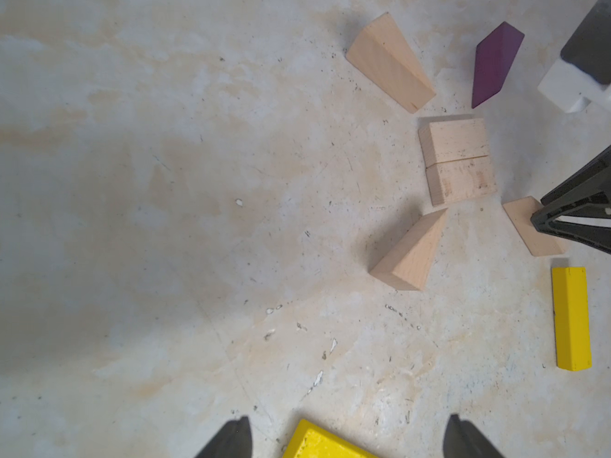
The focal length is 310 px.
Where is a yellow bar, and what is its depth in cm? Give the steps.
Pixel: (570, 277)
Edges: (554, 320), (587, 317)
Apparent size = √((587 - 554)² + (320 - 317)²) = 33 px
Physical size ≈ 3.0 cm
Depth = focal length · physical size / apparent size = 310 · 3.0 / 33 = 28.2 cm
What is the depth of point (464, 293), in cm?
25.1
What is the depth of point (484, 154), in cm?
25.0
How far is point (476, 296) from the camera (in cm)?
25.6
